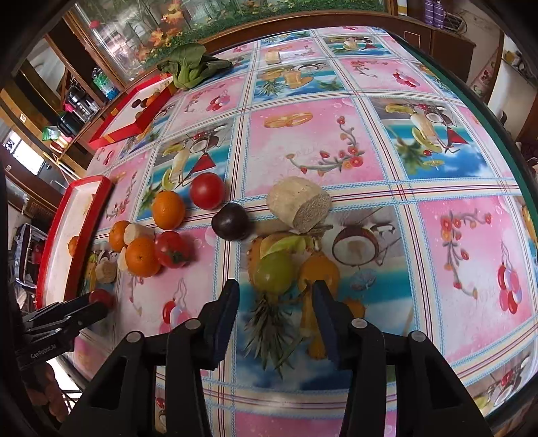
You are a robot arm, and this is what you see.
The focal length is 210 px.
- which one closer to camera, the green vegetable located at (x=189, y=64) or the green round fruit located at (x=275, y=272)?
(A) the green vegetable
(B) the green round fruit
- (B)
